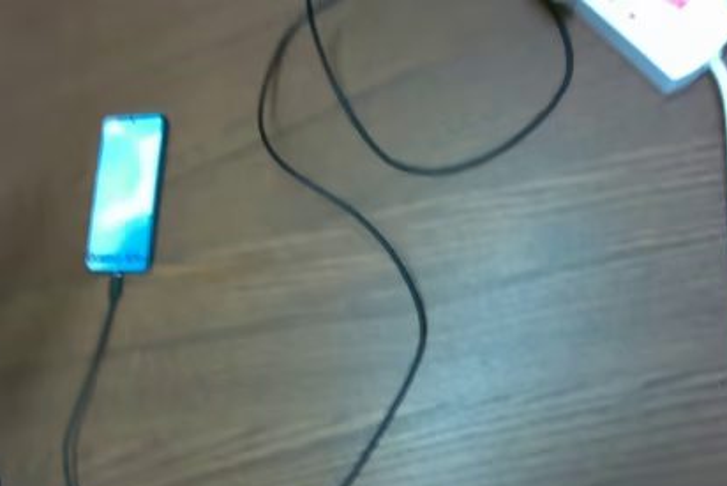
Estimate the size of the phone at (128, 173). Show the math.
True span ~ 16.0 cm
Endpoints: (117, 273), (136, 115)
Span in pixels = sqrt((136 - 117)**2 + (273 - 115)**2) = 159 px
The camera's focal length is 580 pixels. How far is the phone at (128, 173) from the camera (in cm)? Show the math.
Depth = focal length * true span / span in pixels = 580 * 16.0 / 159 = 58.4 cm
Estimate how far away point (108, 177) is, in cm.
57.3
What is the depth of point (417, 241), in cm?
46.9
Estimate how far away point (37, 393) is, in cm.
58.1
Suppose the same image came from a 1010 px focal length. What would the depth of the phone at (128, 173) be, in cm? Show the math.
Depth = focal length * true span / span in pixels = 1010 * 16.0 / 159 = 101.6 cm
